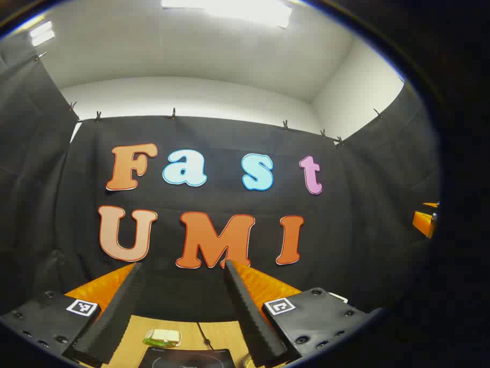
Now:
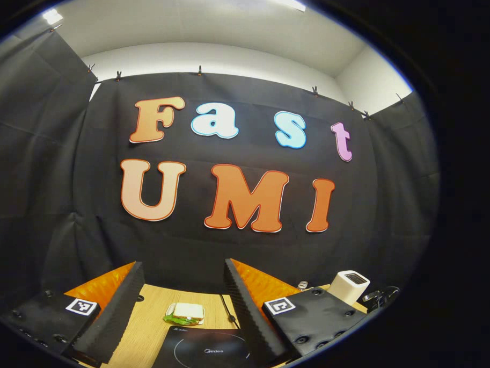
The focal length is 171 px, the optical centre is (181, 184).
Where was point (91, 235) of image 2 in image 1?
[73, 271]
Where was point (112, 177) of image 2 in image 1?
[91, 220]
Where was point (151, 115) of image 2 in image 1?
[126, 163]
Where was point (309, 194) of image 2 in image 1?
[277, 232]
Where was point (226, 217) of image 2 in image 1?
[196, 258]
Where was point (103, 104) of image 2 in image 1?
[83, 146]
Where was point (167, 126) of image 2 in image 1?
[141, 175]
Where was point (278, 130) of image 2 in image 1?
[245, 174]
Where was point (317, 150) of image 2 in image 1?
[284, 188]
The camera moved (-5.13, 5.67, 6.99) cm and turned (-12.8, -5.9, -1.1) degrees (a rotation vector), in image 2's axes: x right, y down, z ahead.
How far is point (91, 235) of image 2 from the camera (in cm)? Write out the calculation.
Same point in image 1: (73, 271)
Lens distortion: too large to triangulate
Depth ≈ 74.0 cm
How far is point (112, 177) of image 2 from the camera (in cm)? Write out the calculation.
Same point in image 1: (91, 220)
Lens distortion: too large to triangulate
Depth ≈ 78.5 cm
